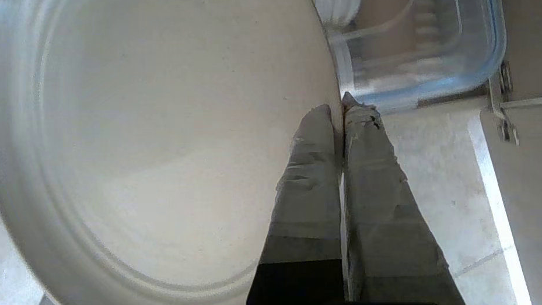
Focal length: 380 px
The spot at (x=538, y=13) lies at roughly 0.28 m from the camera.
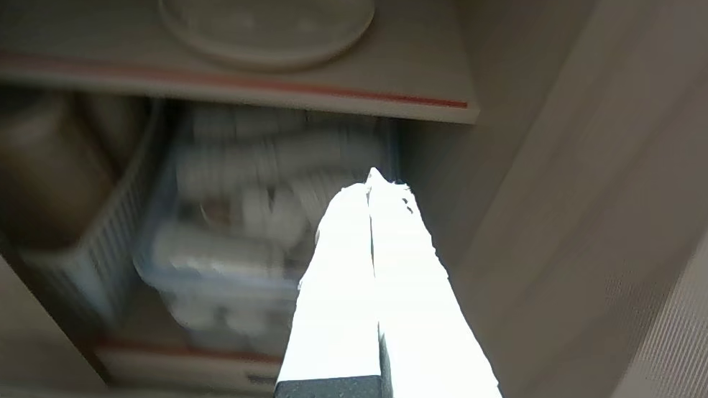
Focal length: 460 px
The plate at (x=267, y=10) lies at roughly 0.48 m from the camera.
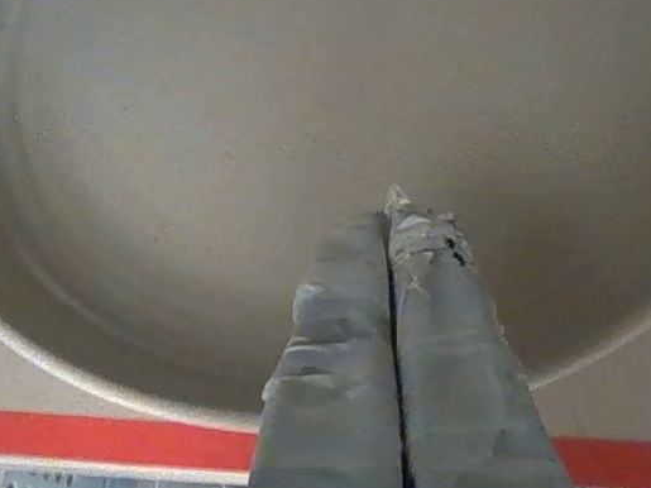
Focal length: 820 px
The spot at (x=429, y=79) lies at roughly 0.19 m from the camera.
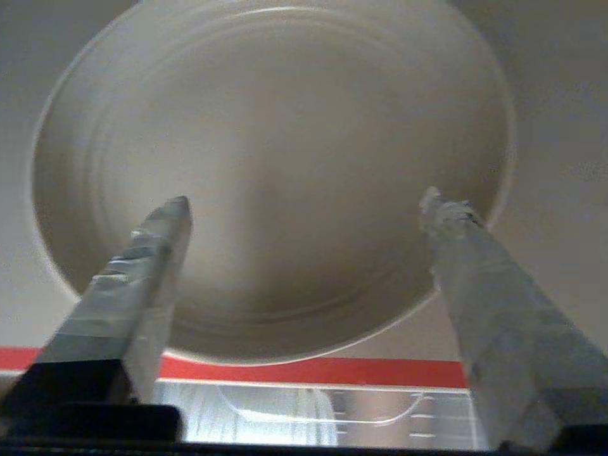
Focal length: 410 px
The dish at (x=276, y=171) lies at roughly 0.20 m from the camera.
